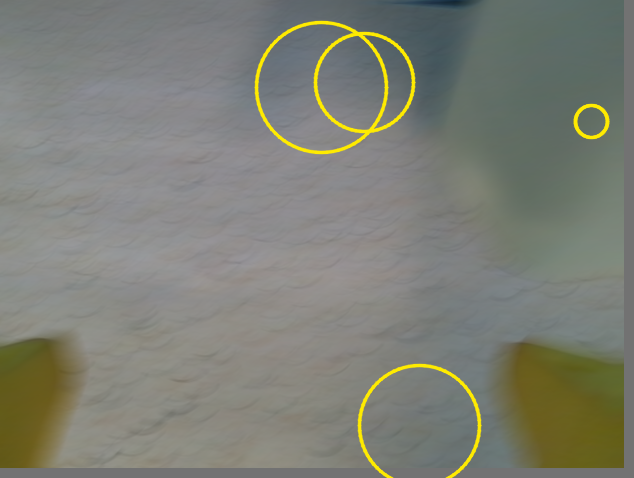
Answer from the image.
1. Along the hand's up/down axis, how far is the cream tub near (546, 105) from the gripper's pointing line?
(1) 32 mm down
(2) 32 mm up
2
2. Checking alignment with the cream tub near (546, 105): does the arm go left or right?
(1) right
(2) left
1
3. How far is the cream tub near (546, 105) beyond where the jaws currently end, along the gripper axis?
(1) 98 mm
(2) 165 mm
1
